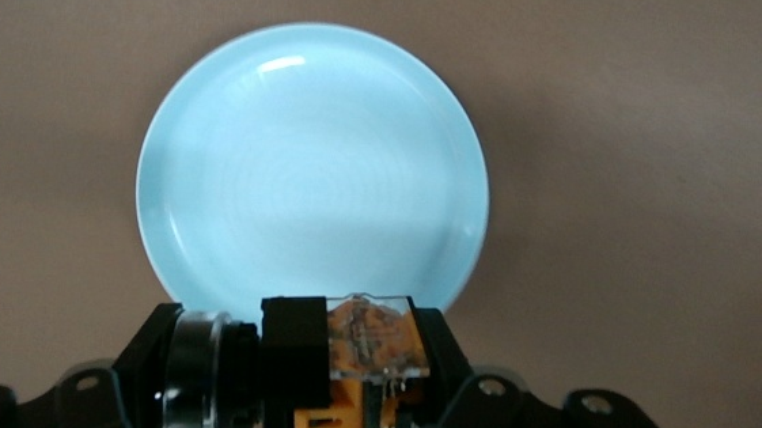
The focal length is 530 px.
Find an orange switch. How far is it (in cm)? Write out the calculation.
Position in the image: (361, 355)
Edge pixels: (330, 364), (422, 393)
Span in pixels = sqrt((422 - 330)^2 + (393 - 364)^2) = 96 px
True span ≈ 2.3 cm
Distance from the camera = focal length * true span / span in pixels = 530 * 2.3 / 96 = 12.7 cm
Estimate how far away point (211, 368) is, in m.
0.123
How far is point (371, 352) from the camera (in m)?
0.128
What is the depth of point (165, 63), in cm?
28.5
